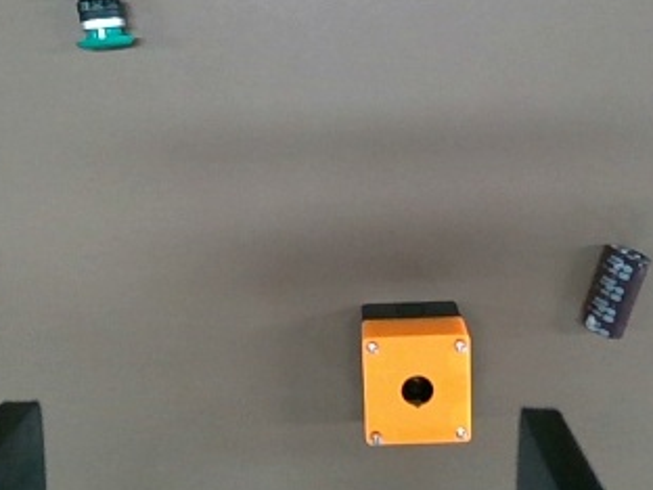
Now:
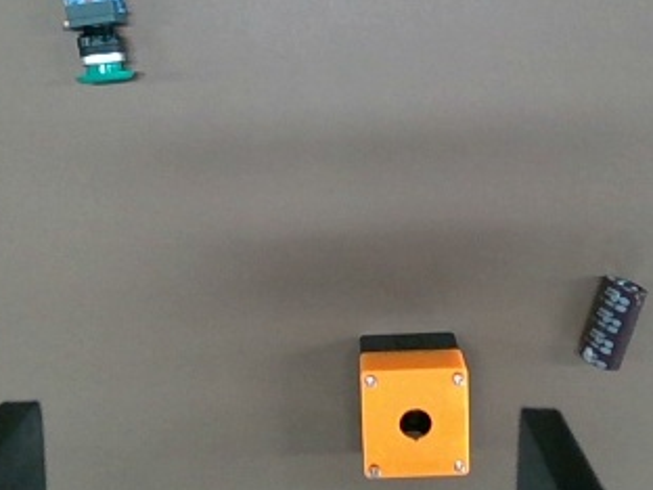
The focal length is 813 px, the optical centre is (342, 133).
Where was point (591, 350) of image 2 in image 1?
[594, 318]
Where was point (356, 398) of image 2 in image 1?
[358, 366]
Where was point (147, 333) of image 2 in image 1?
[148, 302]
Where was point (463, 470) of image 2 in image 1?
[465, 437]
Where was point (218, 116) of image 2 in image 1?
[219, 82]
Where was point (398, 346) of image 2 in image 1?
[400, 314]
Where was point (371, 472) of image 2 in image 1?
[372, 439]
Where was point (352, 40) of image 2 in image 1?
[354, 6]
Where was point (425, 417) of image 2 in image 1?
[427, 384]
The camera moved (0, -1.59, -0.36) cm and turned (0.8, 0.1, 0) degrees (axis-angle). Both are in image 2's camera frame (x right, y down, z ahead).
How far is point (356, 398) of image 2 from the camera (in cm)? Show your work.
Match in image 1: (358, 366)
Lens distortion: small
With the camera's turn undone = (358, 366) rotated by (-0.8, -0.1, 0) degrees = (357, 378)
Parallax in y = 378 - 398 = -20 px
Pixels from centre = 378 - 133 = 245 px
Depth = (focal length · move down - pixels from centre · move ahead) / parallax = (813 · (-1.59) - 245 · (-0.36)) / (-20) = (-1292.67 - (-88.2)) / (-20) = -1204.47 / (-20) = 60.2 cm
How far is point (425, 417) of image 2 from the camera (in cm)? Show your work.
Match in image 1: (427, 384)
Lens distortion: small
With the camera's turn undone = (427, 384) rotated by (-0.8, -0.1, 0) degrees = (426, 396)
Parallax in y = 396 - 417 = -21 px
Pixels from centre = 396 - 133 = 263 px
Depth = (focal length · move down - pixels from centre · move ahead) / parallax = (813 · (-1.59) - 263 · (-0.36)) / (-21) = (-1292.67 - (-94.68)) / (-21) = -1197.99 / (-21) = 57.0 cm
